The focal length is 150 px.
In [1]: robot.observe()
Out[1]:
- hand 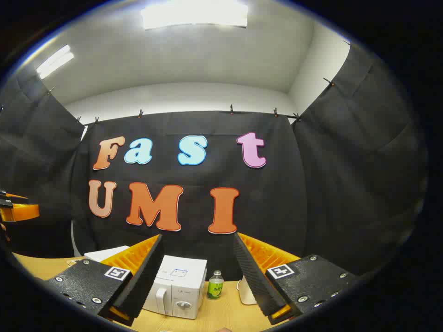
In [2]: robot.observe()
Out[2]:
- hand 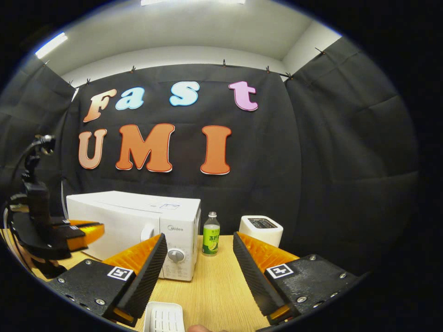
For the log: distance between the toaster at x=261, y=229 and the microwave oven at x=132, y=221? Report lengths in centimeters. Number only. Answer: 38
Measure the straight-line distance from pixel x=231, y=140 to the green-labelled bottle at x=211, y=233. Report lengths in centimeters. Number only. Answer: 55
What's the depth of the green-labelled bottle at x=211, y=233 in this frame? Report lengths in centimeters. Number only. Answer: 47
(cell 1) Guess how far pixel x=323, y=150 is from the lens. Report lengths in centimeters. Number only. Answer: 80
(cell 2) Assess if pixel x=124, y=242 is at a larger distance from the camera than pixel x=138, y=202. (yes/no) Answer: no
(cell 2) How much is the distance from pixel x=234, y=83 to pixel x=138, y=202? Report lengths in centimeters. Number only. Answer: 98
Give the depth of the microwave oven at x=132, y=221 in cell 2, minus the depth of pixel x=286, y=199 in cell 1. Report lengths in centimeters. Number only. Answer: -53
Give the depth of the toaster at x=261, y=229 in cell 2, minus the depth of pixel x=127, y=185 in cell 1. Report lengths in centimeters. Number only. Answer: -37
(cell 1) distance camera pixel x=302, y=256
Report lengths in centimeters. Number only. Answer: 64
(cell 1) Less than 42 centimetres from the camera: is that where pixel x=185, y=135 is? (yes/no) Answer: no
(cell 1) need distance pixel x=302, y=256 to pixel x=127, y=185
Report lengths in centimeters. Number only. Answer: 123
